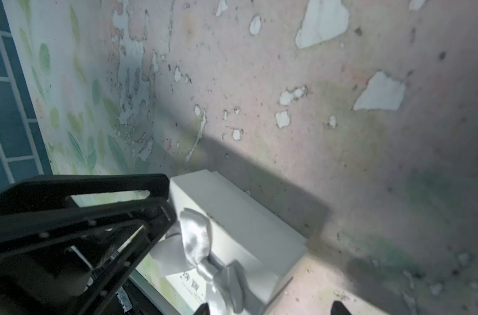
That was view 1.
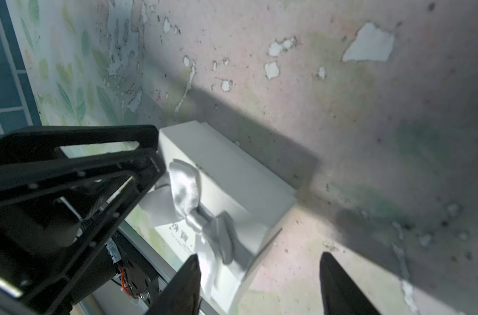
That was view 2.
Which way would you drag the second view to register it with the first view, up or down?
down
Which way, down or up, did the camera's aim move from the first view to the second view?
down
